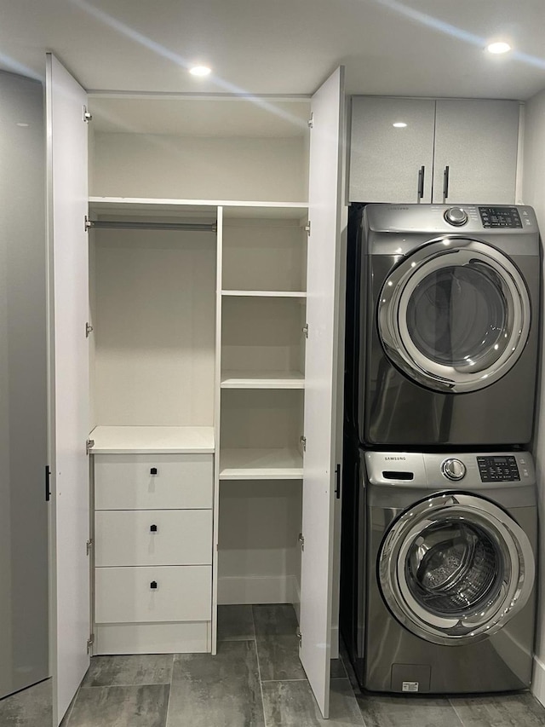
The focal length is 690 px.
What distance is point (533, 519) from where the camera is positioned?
267cm

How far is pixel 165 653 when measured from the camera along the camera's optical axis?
3.07m

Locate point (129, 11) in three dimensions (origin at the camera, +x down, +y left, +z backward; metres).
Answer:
(-1.02, 0.41, -2.01)

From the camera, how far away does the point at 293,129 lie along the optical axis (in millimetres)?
3217

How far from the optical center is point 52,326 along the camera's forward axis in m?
2.38

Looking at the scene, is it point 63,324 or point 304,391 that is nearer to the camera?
point 63,324

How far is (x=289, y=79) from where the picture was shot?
2.60 metres

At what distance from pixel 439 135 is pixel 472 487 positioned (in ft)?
4.64

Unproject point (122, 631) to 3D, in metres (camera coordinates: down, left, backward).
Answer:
(1.18, 0.66, -3.05)

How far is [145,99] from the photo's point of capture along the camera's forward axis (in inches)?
111

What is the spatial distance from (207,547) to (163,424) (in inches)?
28.5

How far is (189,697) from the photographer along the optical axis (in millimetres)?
2719

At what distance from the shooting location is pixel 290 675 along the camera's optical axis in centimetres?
288

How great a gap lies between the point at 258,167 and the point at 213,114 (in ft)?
1.53

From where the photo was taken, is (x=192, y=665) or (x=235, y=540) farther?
(x=235, y=540)

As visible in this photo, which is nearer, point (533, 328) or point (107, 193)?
point (533, 328)

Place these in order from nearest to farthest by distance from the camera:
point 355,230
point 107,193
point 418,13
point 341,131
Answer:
1. point 418,13
2. point 341,131
3. point 355,230
4. point 107,193

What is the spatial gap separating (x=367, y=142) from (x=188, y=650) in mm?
2312

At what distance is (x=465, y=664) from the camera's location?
8.84 ft

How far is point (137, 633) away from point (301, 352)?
148cm

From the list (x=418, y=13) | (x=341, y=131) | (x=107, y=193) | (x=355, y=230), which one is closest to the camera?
(x=418, y=13)

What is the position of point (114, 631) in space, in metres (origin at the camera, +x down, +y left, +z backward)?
(1.17, 0.69, -3.04)

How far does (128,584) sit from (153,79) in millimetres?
2076
